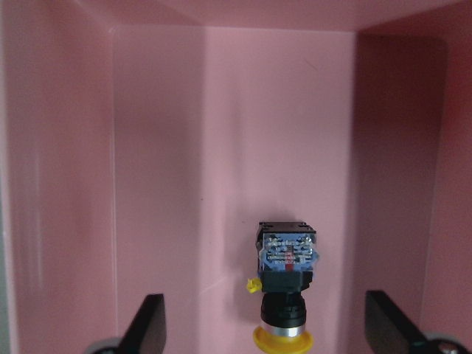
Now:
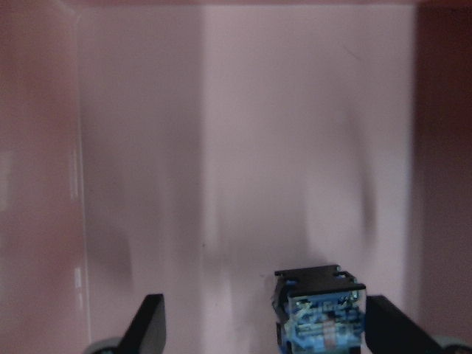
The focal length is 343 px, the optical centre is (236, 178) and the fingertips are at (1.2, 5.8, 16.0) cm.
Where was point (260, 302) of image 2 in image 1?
[247, 246]
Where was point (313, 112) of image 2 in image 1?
[283, 107]
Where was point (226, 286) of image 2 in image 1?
[219, 231]
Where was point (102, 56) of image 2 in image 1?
[130, 61]
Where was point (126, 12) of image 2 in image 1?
[149, 29]
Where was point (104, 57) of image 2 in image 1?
[132, 62]
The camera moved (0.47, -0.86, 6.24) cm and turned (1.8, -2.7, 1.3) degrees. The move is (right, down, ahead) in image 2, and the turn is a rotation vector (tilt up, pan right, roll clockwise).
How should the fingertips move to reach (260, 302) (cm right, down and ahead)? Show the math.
Same point in image 1: (247, 246)
Lens distortion: small
Corrected for the turn = (247, 246) rotated by (-1.8, 2.7, -1.3) degrees = (265, 257)
Shift in y = 257 - 302 = -45 px
Pixels from centre = 257 - 178 = 79 px
Depth = (focal length * move down - pixels from centre * move ahead) / shift = (343 * (-0.86) - 79 * 6.24) / (-45) = (-294.98 - 492.96) / (-45) = -787.94 / (-45) = 17.5 cm
Right of the camera = (x - centre x) * depth / focal length = (260 - 236) * 17.5 / 343 = 1.2 cm
Down from the camera = (y - centre y) * depth / focal length = (302 - 178) * 17.5 / 343 = 6.3 cm
Offset = (right, down, depth) - fingertips = (1.2, 6.3, 17.5) - (1.2, 5.8, 16.0) = (0.0, 0.5, 1.5) cm
Between the fingers? maybe
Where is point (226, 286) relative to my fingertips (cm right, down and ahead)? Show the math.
Same point in image 1: (219, 231)
Lens distortion: small
Corrected for the turn = (219, 231) rotated by (-1.8, 2.7, -1.3) degrees = (236, 242)
Shift in y = 242 - 286 = -44 px
Pixels from centre = 242 - 178 = 64 px
Depth = (focal length * move down - pixels from centre * move ahead) / shift = (343 * (-0.86) - 64 * 6.24) / (-44) = (-294.98 - 399.36) / (-44) = -694.34 / (-44) = 15.8 cm
Right of the camera = (x - centre x) * depth / focal length = (226 - 236) * 15.8 / 343 = -0.5 cm
Down from the camera = (y - centre y) * depth / focal length = (286 - 178) * 15.8 / 343 = 5.0 cm
Offset = (right, down, depth) - fingertips = (-0.5, 5.0, 15.8) - (1.2, 5.8, 16.0) = (-1.7, -0.8, -0.2) cm
Between the fingers? yes
